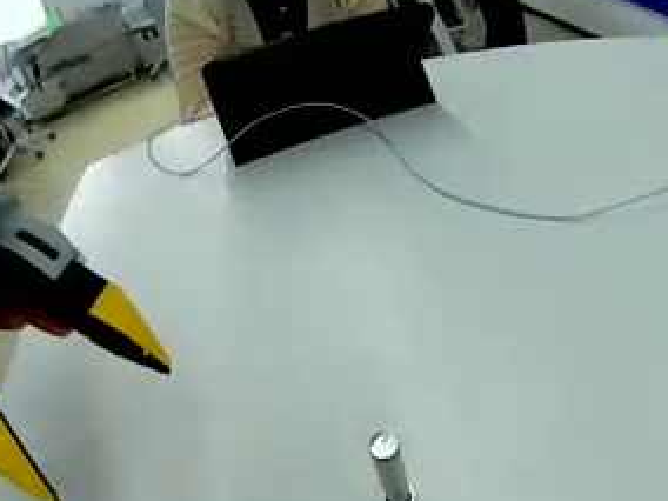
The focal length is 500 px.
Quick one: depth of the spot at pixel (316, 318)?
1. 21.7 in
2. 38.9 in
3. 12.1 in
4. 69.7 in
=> 3. 12.1 in
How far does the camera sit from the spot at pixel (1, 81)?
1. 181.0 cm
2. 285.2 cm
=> 2. 285.2 cm
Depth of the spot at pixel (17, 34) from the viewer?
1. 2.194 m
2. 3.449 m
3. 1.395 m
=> 2. 3.449 m
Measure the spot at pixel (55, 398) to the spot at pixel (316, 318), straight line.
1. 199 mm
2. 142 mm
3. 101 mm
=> 1. 199 mm
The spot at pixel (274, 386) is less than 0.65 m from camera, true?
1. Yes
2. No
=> 1. Yes
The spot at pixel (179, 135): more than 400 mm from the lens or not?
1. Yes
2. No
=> 1. Yes
